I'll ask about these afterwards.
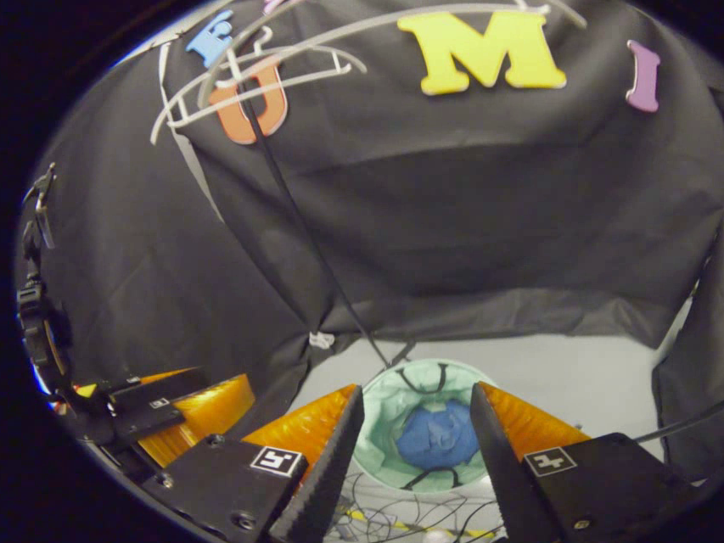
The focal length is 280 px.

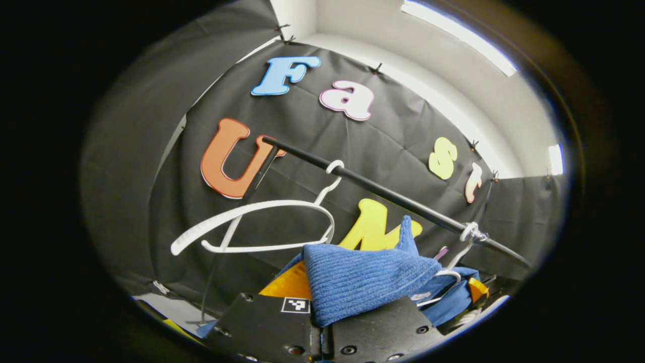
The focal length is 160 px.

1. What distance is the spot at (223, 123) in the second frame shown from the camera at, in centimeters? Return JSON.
{"value_cm": 46.7}
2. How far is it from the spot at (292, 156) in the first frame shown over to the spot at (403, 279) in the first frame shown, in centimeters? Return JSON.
{"value_cm": 53.0}
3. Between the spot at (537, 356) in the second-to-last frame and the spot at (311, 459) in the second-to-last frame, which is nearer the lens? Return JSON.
{"value": "spot at (311, 459) in the second-to-last frame"}
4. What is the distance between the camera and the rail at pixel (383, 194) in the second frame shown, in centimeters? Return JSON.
{"value_cm": 19.2}
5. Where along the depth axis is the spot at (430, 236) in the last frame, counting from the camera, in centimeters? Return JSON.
{"value_cm": 54.9}
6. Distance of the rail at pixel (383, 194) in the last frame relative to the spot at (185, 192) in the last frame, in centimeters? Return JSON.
{"value_cm": 64.1}
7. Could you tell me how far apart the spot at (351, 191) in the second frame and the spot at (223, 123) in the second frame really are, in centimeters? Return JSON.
{"value_cm": 53.1}
